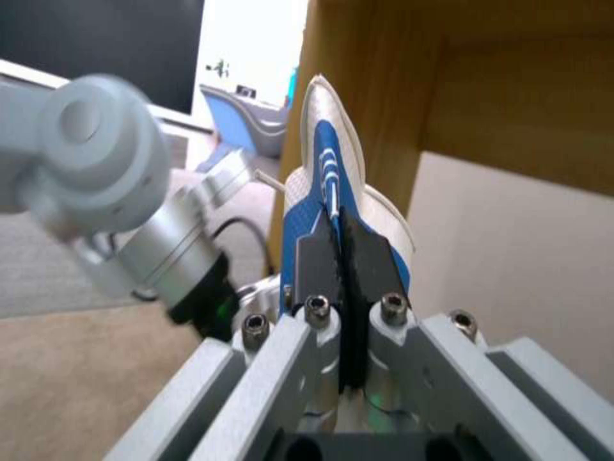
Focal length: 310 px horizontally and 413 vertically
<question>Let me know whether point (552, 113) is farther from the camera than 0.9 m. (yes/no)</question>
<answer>no</answer>
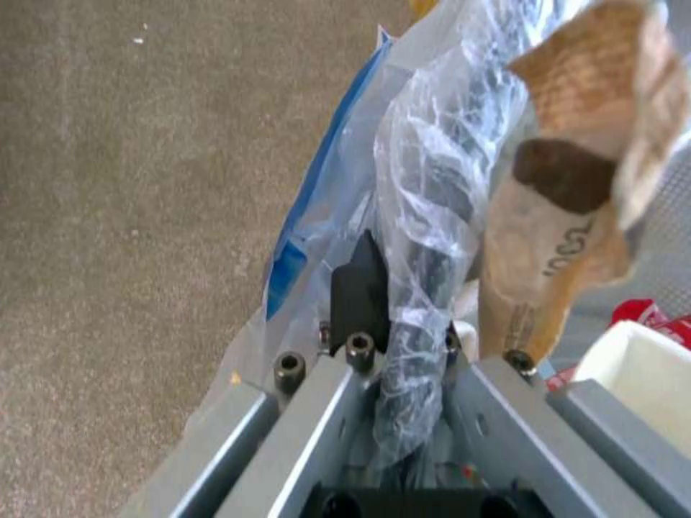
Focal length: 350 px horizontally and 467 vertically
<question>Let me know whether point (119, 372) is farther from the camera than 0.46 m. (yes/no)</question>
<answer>no</answer>
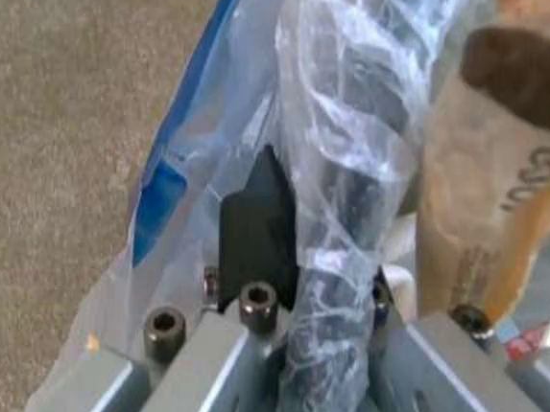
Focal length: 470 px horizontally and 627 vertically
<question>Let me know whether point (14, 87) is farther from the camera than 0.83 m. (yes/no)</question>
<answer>no</answer>
